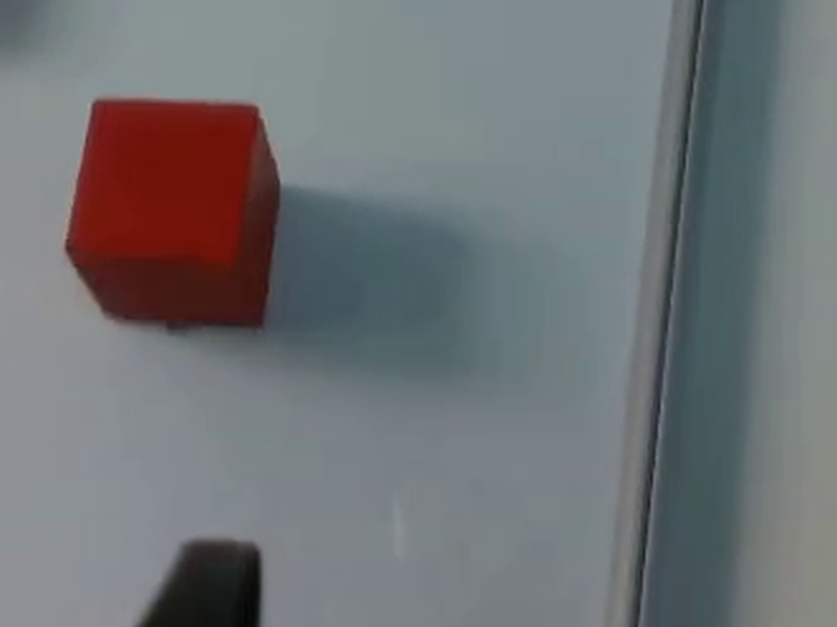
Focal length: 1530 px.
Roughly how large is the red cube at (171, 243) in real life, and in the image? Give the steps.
True size ~ 6.8 cm
Opposite edges: (168, 323), (177, 102)
Apparent size = sqrt((177 - 168)**2 + (323 - 102)**2) = 221 px
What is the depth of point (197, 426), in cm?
45.4
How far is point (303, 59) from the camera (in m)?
0.51
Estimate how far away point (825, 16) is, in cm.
50.0
